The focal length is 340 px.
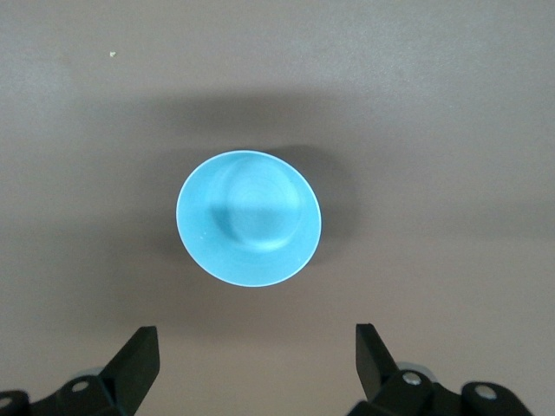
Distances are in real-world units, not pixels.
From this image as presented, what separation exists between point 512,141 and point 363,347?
0.24 metres

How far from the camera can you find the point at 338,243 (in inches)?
12.66

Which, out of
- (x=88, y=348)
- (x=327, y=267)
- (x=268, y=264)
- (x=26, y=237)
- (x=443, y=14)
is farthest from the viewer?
(x=88, y=348)

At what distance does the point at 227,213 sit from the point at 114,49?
0.17 meters

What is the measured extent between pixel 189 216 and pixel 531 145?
292mm

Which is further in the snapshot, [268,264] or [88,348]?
[88,348]

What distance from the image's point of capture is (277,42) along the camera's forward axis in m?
0.27

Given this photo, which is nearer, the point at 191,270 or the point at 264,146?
the point at 264,146

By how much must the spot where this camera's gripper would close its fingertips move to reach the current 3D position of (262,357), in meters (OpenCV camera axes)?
(-0.009, 0.108, 0.215)

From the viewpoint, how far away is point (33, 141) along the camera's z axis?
31.7cm

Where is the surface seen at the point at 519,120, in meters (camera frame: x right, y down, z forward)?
(0.193, -0.072, 0.267)

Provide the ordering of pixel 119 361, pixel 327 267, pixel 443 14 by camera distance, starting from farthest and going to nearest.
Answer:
pixel 327 267 → pixel 443 14 → pixel 119 361

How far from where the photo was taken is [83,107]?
301 mm

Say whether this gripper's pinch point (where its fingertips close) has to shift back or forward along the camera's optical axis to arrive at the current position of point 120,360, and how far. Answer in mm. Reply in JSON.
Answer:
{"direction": "back", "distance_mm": 45}

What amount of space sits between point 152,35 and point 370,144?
20.3cm

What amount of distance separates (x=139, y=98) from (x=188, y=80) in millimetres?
49

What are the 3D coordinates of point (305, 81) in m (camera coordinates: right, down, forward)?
(0.021, -0.105, 0.275)

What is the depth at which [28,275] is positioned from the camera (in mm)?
374

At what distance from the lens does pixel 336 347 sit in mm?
363

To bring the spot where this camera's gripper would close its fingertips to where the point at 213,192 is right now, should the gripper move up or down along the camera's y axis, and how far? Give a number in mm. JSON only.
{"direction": "up", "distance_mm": 75}

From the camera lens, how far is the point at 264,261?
31.6 cm

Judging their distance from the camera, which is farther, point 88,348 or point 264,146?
point 88,348

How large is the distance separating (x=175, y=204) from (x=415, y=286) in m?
0.25

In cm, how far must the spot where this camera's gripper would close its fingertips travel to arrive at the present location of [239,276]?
13.7

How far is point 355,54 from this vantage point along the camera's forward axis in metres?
0.26

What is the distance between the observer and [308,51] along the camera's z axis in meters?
0.27

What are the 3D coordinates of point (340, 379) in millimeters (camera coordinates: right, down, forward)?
(69, 192, 377)
